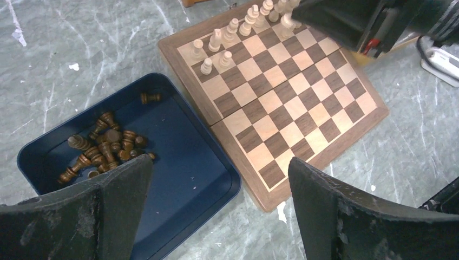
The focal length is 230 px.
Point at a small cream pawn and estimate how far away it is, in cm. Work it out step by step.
Position in the image: (225, 59)
Edges: (222, 68), (227, 50)
Span in pixels = √((227 - 222)² + (68 - 50)²) = 19 px
Real span ≈ 2.7 cm
Distance from the camera = focal length × real span / span in pixels = 230 × 2.7 / 19 = 32.7 cm
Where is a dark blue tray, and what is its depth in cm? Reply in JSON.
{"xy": [196, 178], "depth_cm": 32.9}
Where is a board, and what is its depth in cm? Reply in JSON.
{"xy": [290, 104], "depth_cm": 36.2}
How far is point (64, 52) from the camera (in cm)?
32.1
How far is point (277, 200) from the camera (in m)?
0.33
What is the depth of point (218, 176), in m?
0.34
